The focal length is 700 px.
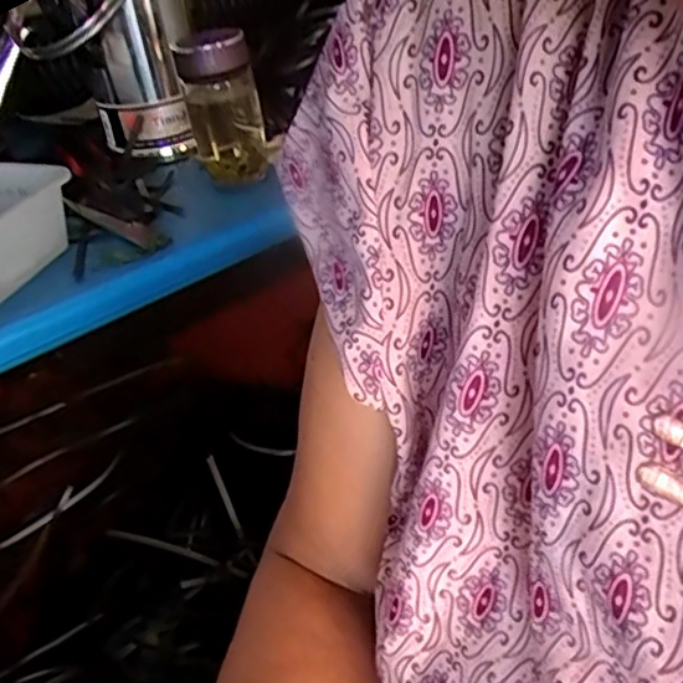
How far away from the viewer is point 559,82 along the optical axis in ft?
0.599

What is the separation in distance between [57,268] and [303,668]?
551mm

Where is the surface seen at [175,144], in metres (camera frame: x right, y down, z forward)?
(-0.214, -0.254, 0.906)

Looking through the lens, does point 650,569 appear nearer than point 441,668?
Yes

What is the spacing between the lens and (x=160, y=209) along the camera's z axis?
2.540 feet

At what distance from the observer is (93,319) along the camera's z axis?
25.76 inches

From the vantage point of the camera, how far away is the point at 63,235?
73.4 cm

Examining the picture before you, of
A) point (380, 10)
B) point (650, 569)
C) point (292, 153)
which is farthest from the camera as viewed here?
point (292, 153)

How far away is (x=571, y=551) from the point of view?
0.177 metres

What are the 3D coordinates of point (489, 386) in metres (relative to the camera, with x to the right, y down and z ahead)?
(0.042, 0.013, 0.198)

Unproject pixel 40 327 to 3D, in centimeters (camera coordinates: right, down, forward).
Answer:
(-27.0, -1.3, 62.9)

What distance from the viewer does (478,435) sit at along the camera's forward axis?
0.667ft

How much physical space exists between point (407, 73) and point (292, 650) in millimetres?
219

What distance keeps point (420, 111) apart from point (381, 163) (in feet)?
0.062

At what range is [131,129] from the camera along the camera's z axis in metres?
0.853

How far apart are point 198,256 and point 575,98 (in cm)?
57.6

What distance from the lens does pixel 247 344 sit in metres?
1.233

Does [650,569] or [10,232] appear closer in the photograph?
[650,569]

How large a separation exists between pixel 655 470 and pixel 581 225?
0.059 m

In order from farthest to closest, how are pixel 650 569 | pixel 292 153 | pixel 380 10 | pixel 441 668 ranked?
pixel 292 153
pixel 441 668
pixel 380 10
pixel 650 569

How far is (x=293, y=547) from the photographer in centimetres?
31.8

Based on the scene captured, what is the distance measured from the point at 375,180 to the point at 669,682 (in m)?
0.152

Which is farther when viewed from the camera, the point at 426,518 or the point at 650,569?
the point at 426,518
